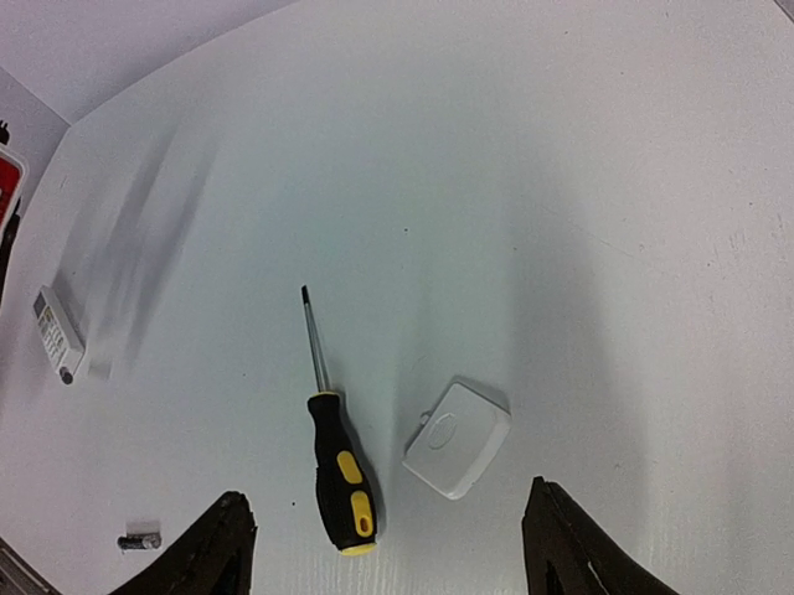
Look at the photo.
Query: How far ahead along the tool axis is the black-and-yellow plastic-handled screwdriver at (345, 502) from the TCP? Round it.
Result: About 2 in along the axis.
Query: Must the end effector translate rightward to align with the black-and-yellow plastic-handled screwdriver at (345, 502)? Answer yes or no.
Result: no
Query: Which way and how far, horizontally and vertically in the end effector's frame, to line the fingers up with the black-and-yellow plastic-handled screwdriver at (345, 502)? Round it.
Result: Move 1 in left and 3 in down.
